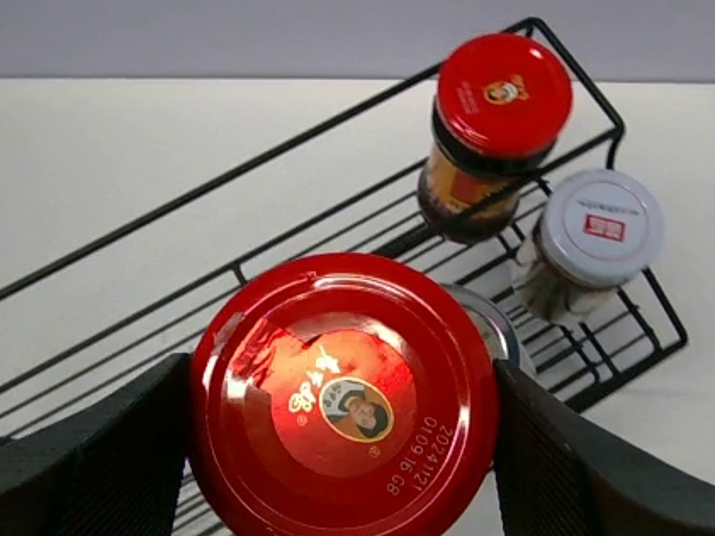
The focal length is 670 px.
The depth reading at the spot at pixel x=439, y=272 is 0.573 m.
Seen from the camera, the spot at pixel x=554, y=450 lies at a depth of 0.093 m.
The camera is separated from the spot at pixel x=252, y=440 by 0.127 m.
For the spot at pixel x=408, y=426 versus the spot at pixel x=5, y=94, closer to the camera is the spot at pixel x=408, y=426.
